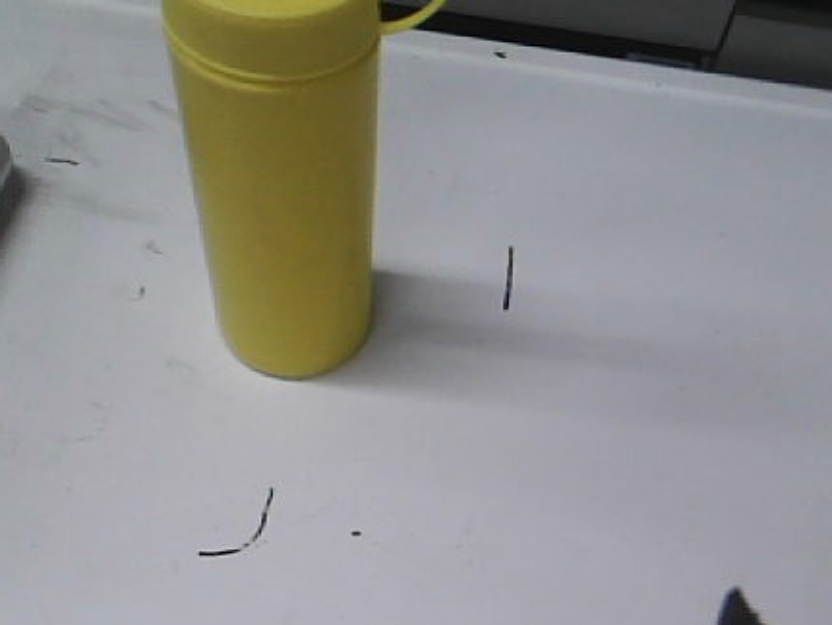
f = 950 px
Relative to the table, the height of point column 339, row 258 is 67 mm.
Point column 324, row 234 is 83 mm above the table.
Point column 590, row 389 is 0 mm above the table.
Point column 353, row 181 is 102 mm above the table.
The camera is 322 mm above the table.
